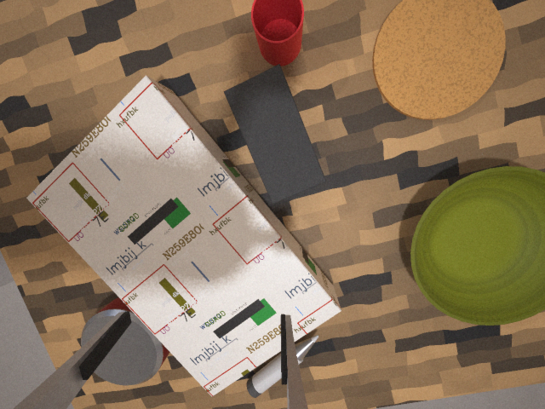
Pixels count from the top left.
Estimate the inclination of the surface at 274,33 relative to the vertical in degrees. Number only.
90
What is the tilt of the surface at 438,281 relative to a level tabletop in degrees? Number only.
36
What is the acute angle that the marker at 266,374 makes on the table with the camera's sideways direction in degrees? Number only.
45
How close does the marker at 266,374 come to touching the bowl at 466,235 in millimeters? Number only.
106
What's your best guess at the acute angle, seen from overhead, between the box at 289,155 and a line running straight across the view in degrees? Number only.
67
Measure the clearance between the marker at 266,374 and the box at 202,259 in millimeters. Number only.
24
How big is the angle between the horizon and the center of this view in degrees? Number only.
79
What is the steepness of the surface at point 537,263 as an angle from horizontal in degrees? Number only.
39
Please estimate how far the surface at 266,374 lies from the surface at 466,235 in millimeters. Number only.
237
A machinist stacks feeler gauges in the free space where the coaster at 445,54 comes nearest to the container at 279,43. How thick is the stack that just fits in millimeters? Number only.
61
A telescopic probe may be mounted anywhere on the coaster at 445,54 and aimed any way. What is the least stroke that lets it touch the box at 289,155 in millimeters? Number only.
73
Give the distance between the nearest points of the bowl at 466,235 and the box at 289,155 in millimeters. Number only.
84
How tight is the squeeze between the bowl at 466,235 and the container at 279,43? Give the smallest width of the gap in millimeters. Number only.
163
